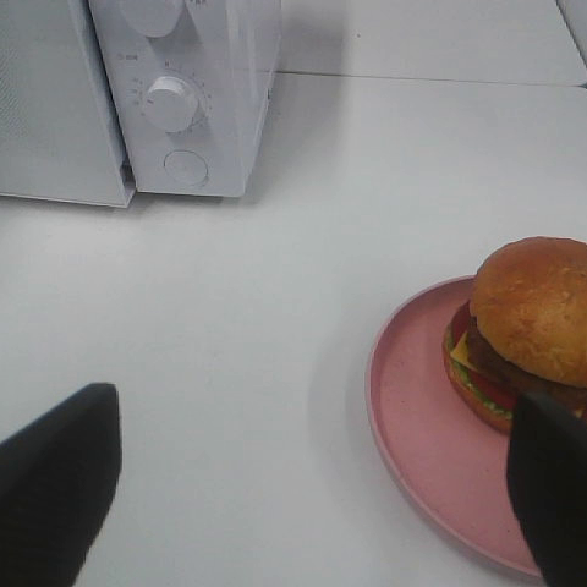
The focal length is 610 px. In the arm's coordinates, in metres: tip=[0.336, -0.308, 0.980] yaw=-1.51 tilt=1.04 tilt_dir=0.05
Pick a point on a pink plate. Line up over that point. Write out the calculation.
Pink plate: pixel (420, 422)
Going straight down, the gripper lands: below the picture
Error right in the picture ≈ 0.072 m
Error up in the picture ≈ 0.112 m
Picture right, in the arm's axes = (cos(yaw), sin(yaw)) = (cos(-1.51), sin(-1.51)) = (0.061, -0.998)
Picture up, in the arm's axes = (-sin(yaw), cos(yaw)) = (0.998, 0.061)
Move = error right · picture right + error up · picture up = 0.072 · (0.061, -0.998) + 0.112 · (0.998, 0.061) = (0.116, -0.065) m
New position = tip + move = (0.336, -0.308) + (0.116, -0.065) = (0.452, -0.373) m
Distance to move = √(0.116² + (-0.065)²) = 0.133 m
Lined up already (within 0.02 m)? 0.133 ≥ 0.02, so no
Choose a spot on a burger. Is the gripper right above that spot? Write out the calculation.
Burger: pixel (560, 312)
Going straight down, the gripper lands: below the picture
Error right in the picture ≈ 0.136 m
Error up in the picture ≈ 0.136 m
Picture right, in the arm's axes = (cos(yaw), sin(yaw)) = (cos(-1.51), sin(-1.51)) = (0.061, -0.998)
Picture up, in the arm's axes = (-sin(yaw), cos(yaw)) = (0.998, 0.061)
Move = error right · picture right + error up · picture up = 0.136 · (0.061, -0.998) + 0.136 · (0.998, 0.061) = (0.144, -0.127) m
New position = tip + move = (0.336, -0.308) + (0.144, -0.127) = (0.480, -0.435) m
Distance to move = √(0.144² + (-0.127)²) = 0.192 m
Lined up (within 0.02 m)? 0.192 ≥ 0.02, so no
